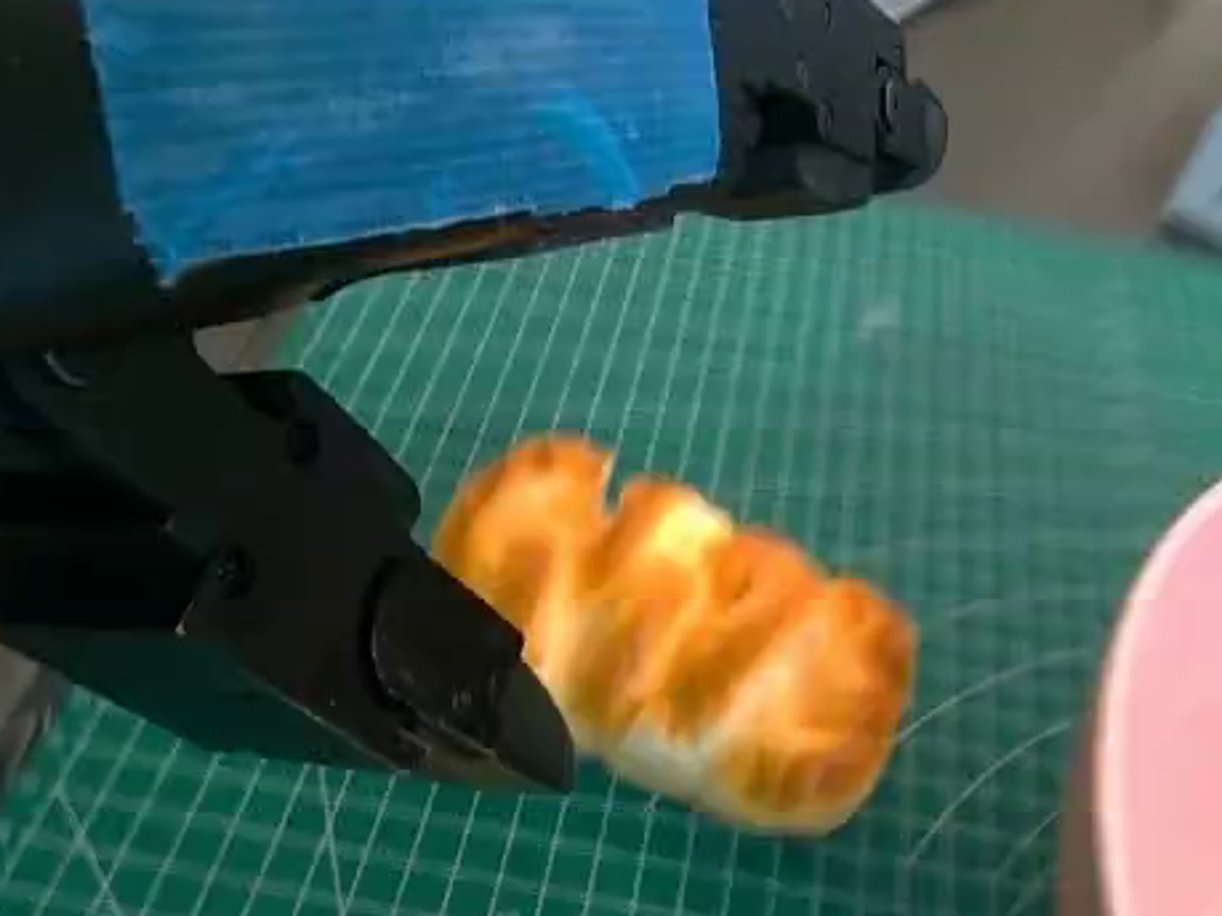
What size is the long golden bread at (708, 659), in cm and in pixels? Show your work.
Actual size: about 11.0 cm
Opposite edges: (442, 519), (887, 754)
Size in pixels = sqrt((887 - 442)^2 + (754 - 519)^2) = 503 px
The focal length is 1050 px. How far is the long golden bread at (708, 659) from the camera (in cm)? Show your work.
Depth = focal length * actual size / size in pixels = 1050 * 11.0 / 503 = 23.0 cm
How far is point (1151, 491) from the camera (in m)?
0.32
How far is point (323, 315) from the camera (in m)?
0.32
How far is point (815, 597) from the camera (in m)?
0.23
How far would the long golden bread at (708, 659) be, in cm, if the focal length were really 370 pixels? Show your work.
Depth = focal length * actual size / size in pixels = 370 * 11.0 / 503 = 8.1 cm
